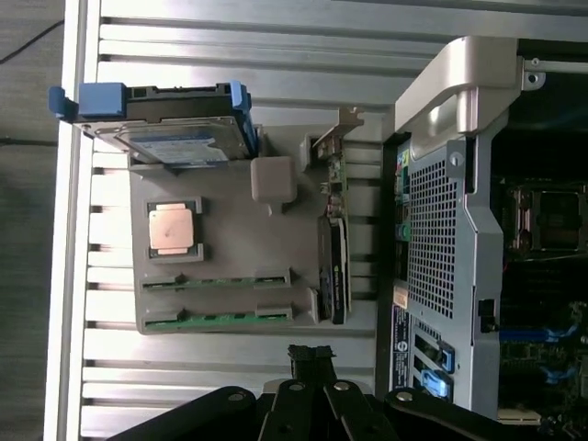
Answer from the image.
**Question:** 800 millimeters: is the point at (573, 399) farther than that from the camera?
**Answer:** no

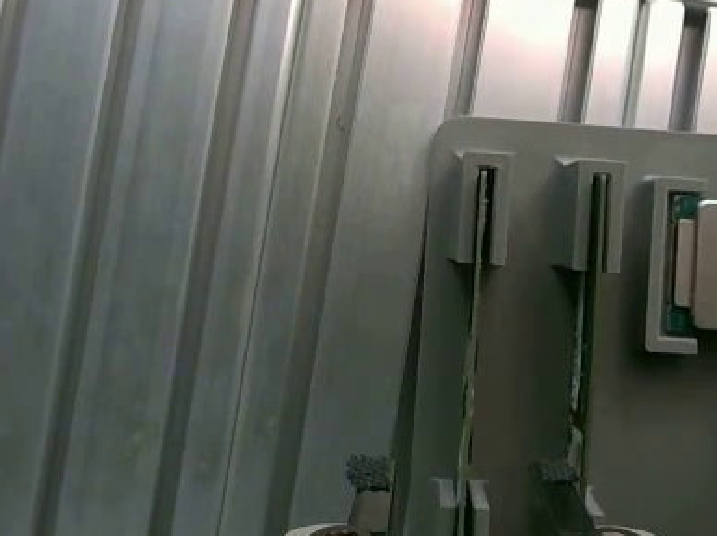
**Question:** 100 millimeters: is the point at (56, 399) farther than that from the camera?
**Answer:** yes

